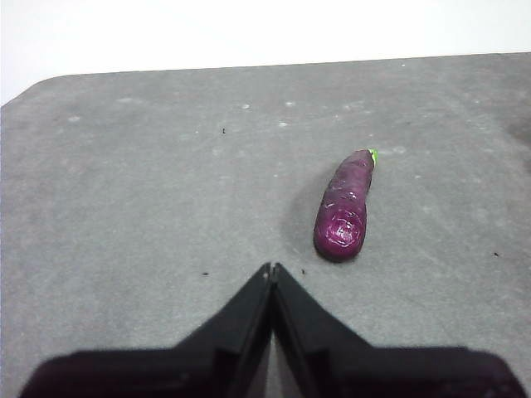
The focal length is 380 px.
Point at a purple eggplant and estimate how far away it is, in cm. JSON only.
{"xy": [340, 227], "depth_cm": 26.8}
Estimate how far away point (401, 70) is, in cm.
64.4
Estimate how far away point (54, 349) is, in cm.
23.4
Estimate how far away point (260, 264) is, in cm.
28.6
